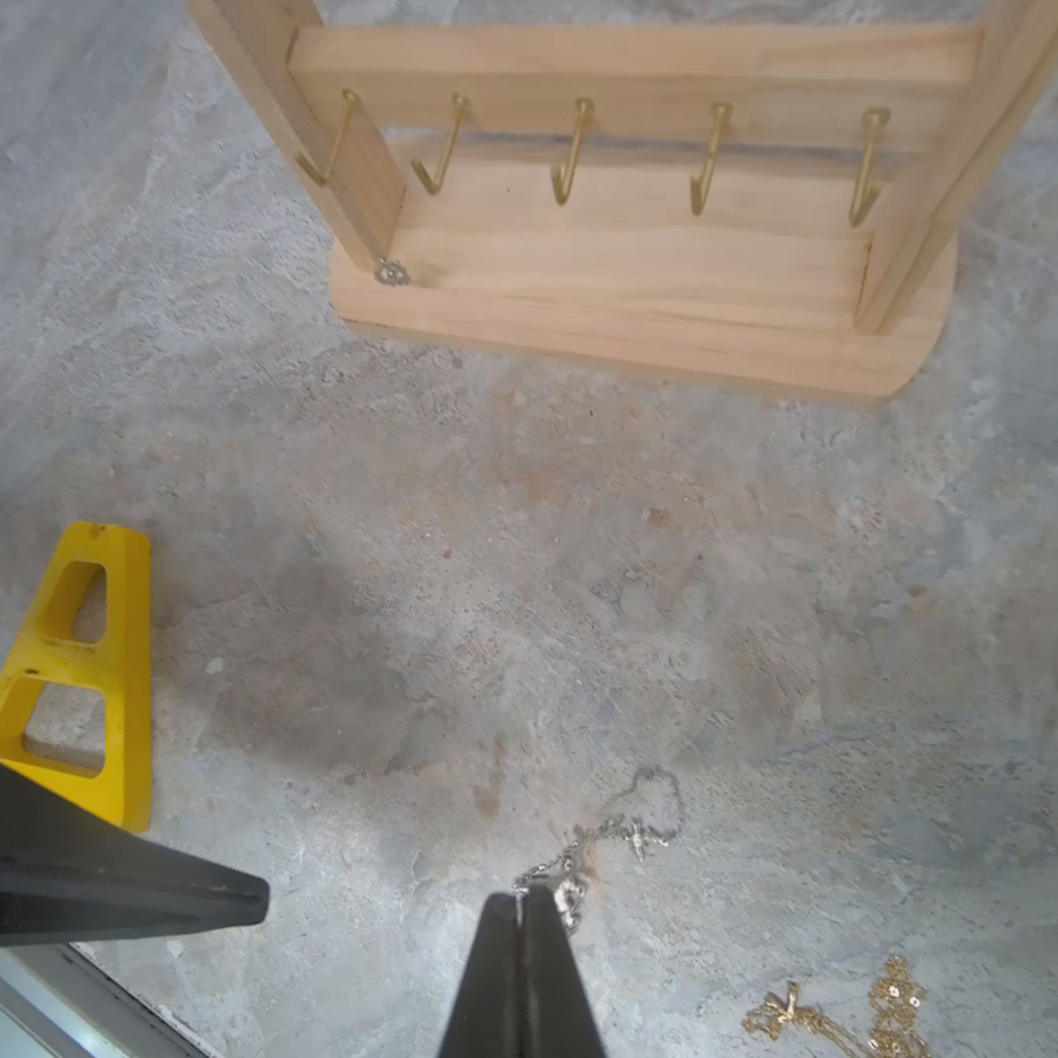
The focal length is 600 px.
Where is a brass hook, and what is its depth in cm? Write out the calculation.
Position in the image: (586, 106)
Edge pixels: (555, 197), (585, 97)
Apparent span = sqrt((585 - 555)**2 + (197 - 97)**2) = 104 px
True span ~ 3.1 cm
Depth = focal length * true span / apparent span = 600 * 3.1 / 104 = 17.9 cm
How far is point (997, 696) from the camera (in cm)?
20.9
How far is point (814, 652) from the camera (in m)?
0.225
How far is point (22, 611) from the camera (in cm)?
31.6
